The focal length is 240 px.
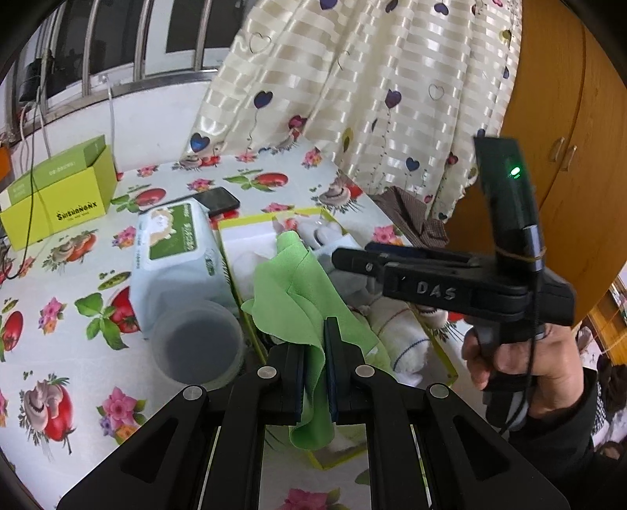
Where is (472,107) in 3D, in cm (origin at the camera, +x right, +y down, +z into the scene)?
(52.1, -50.6, 53.0)

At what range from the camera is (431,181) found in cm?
73.6

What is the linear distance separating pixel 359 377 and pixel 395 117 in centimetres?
75.4

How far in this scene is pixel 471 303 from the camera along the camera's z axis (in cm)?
9.9

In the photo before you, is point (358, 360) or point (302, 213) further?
point (302, 213)

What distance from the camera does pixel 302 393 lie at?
7.5 centimetres

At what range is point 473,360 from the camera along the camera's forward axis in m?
0.130

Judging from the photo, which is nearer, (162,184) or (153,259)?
(153,259)

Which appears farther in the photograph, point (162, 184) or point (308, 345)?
point (162, 184)

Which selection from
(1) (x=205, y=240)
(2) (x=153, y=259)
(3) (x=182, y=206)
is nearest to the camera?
(2) (x=153, y=259)

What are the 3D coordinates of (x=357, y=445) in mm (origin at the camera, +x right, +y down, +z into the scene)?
(33, 134, 138)

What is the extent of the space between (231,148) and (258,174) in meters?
0.118

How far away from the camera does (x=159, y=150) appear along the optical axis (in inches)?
16.92

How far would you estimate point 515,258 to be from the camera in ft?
0.311

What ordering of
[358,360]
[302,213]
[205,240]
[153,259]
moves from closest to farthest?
[358,360]
[153,259]
[205,240]
[302,213]

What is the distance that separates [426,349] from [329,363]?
0.434 ft

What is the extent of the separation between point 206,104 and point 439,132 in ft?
2.143

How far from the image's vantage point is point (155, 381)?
6.39 inches

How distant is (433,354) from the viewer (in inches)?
8.08

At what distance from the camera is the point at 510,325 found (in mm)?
93

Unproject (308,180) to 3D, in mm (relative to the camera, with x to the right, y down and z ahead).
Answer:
(-5, -164, 458)

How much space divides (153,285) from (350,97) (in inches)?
23.84

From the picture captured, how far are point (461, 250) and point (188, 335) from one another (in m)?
1.004
